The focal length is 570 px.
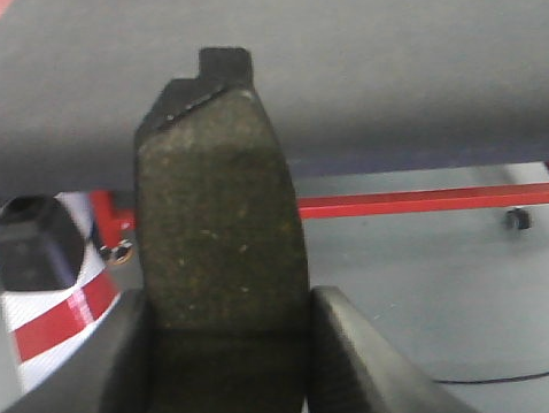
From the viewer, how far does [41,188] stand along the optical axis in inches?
23.37

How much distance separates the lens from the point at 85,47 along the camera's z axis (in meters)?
0.705

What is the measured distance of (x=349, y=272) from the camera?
4.700ft

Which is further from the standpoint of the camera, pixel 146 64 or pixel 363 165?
pixel 146 64

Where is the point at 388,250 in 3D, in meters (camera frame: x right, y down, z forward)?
(0.291, 0.111, 1.484)

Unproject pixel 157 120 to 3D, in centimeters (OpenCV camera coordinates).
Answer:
(-2.3, -1.7, 10.9)

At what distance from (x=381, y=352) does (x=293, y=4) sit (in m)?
0.750

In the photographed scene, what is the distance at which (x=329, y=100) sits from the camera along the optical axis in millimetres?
599

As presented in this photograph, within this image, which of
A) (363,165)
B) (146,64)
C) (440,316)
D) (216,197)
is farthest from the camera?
(440,316)

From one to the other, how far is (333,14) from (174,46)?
0.709ft

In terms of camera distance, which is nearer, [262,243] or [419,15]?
[262,243]

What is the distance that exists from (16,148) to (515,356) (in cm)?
107.9

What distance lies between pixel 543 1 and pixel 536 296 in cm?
81.0

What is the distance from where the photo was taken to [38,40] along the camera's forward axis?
2.382 ft

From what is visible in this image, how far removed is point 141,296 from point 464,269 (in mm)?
1409

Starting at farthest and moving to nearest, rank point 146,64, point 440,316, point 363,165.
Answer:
1. point 440,316
2. point 146,64
3. point 363,165

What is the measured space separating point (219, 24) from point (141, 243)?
680 mm

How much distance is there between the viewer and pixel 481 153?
0.602 meters

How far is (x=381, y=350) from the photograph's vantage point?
96 mm

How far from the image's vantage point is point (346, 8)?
759mm

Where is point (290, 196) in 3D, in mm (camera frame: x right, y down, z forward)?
(3, -2, 112)

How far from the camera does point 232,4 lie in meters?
0.790

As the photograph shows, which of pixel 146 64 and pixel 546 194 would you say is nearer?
pixel 146 64
